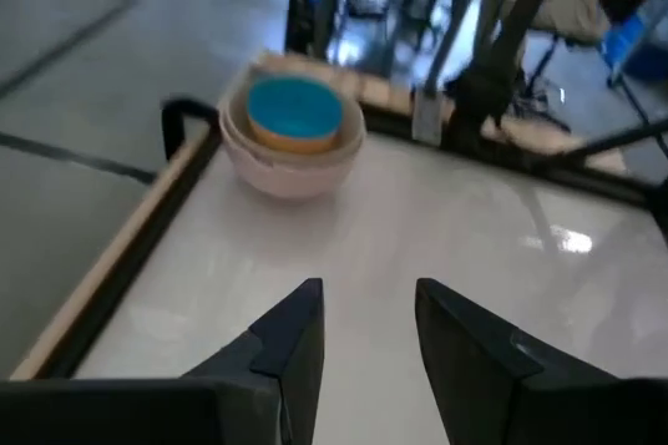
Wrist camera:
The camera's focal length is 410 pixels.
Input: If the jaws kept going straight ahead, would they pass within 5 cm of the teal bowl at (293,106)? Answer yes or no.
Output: No
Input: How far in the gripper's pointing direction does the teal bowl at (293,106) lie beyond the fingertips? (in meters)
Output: 0.410 m
